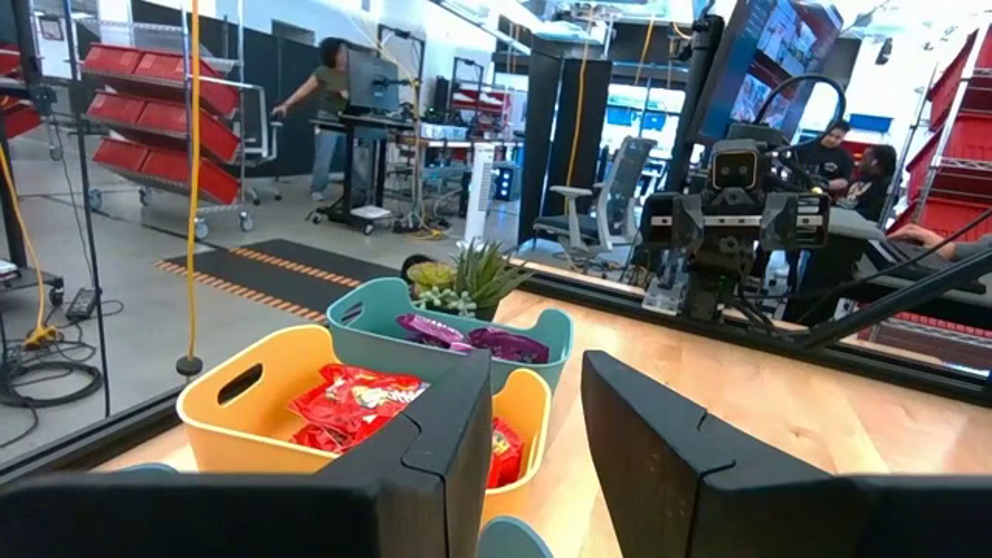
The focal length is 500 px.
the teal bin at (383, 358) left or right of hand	Left
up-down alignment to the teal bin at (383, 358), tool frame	12.9 centimetres down
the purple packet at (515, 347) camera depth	44.7 centimetres
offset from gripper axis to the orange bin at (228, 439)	14.4 centimetres left and 10.0 centimetres down
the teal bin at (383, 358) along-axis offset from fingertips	24.5 centimetres
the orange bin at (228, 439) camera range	24.5 centimetres
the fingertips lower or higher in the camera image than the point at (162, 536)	Higher
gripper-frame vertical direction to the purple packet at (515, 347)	Down
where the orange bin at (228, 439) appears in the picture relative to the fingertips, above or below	Below
